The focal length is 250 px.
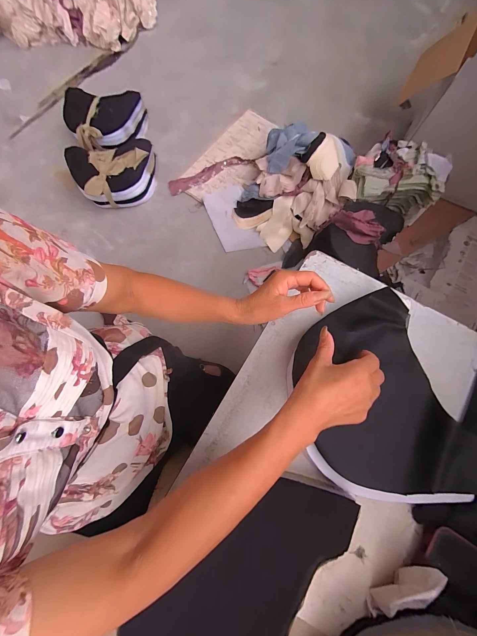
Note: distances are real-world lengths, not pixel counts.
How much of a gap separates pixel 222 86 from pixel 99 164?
733mm

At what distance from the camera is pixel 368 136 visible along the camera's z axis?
120.8cm

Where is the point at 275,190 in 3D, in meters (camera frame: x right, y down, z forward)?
(0.130, -0.458, 0.900)

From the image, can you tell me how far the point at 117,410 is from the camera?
0.38 metres

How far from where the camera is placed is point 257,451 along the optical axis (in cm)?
24.8

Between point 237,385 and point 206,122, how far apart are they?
3.948ft

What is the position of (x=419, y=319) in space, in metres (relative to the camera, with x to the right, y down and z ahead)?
(0.305, 0.004, 0.426)

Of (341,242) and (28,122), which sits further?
(28,122)

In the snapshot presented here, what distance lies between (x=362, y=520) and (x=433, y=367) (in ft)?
0.82

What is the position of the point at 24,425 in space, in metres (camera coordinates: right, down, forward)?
(-0.185, 0.093, 0.213)

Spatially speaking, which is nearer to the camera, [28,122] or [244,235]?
[244,235]

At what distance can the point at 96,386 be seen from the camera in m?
0.29

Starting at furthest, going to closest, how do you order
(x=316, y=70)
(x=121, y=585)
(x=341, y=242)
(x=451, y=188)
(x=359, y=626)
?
(x=316, y=70) > (x=451, y=188) > (x=341, y=242) > (x=359, y=626) > (x=121, y=585)

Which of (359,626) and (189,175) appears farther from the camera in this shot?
(189,175)

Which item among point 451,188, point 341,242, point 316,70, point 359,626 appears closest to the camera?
point 359,626

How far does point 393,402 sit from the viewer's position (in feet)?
1.17

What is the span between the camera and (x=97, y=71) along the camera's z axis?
1090 mm

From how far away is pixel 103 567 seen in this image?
202 millimetres

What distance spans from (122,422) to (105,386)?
0.09m

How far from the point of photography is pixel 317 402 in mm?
264

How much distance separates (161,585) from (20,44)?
1970 millimetres

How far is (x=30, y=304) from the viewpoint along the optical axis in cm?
21.8

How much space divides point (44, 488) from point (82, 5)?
70.98 inches
